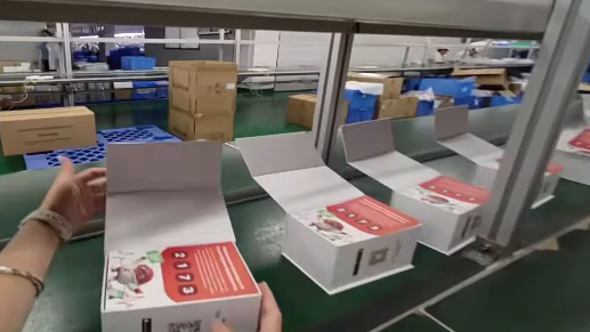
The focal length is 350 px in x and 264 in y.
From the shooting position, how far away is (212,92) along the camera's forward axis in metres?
2.623

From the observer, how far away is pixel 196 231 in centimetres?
47.5

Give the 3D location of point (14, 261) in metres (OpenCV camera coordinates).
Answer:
(-0.259, 0.123, 0.303)

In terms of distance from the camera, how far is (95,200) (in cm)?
44.9

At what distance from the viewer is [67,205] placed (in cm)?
38.4

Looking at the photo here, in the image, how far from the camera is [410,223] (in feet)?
2.016

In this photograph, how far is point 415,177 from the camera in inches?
31.13

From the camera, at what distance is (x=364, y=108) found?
407.7 cm

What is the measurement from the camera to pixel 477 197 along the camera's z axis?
746mm

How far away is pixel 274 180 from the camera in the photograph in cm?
66.0
